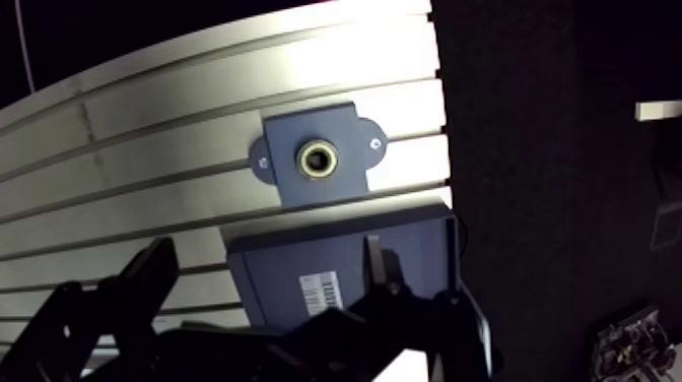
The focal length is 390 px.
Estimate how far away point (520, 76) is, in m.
1.21
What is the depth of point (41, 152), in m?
0.32
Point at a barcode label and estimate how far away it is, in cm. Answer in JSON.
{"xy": [321, 290], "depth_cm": 38.2}
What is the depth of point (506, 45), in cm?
116.9
